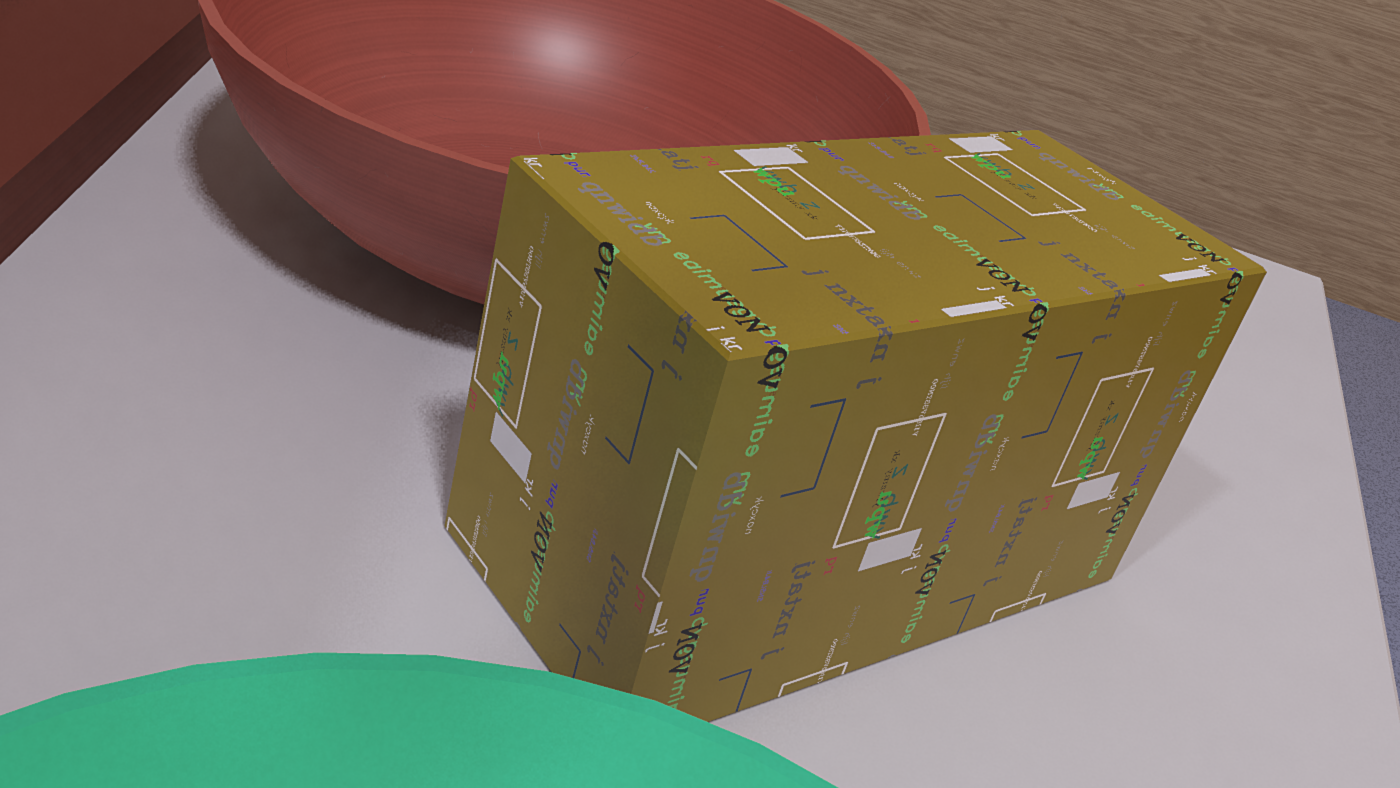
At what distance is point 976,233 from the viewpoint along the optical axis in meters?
0.24

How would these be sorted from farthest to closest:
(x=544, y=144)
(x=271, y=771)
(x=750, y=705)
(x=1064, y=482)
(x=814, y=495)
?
(x=544, y=144), (x=1064, y=482), (x=750, y=705), (x=814, y=495), (x=271, y=771)

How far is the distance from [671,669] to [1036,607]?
9.8cm

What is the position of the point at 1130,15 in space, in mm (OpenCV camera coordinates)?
(761, -669, 2492)

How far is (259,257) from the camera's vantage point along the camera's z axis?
329mm

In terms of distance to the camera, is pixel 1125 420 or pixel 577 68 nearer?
pixel 1125 420

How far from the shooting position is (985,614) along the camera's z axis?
0.27 meters

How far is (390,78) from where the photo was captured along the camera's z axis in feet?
1.28

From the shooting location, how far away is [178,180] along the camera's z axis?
1.153ft

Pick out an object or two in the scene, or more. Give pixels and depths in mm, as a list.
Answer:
- box (821, 399): 203 mm

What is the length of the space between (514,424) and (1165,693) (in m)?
0.14

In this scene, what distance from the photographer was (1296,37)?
2.43m

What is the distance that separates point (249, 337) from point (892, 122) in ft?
0.56

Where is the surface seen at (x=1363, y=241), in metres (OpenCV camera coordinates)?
(1.196, -0.275, 2.542)

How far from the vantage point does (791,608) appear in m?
0.23

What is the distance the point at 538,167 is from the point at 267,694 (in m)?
0.09

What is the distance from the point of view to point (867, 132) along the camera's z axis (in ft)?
1.23

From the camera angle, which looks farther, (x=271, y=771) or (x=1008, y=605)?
(x=1008, y=605)
